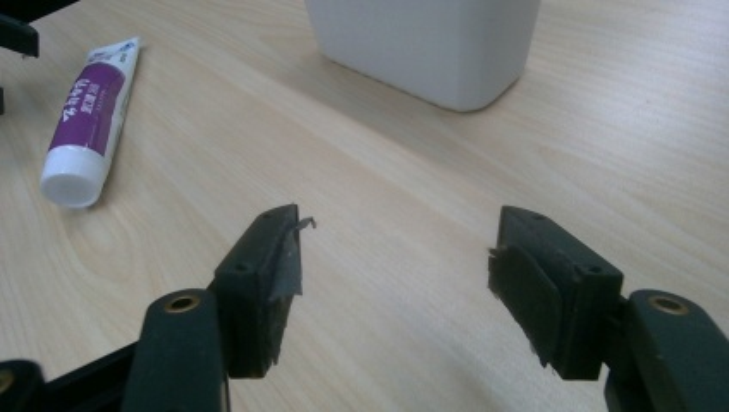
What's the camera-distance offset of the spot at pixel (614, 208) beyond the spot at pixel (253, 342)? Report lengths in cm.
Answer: 10.3 cm
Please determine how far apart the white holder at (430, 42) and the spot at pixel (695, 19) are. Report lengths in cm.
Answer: 19.4 cm
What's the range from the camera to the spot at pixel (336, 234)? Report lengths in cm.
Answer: 18.8 cm
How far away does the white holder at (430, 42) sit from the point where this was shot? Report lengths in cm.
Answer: 19.6 cm
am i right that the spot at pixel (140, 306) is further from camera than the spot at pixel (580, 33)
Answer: Nope
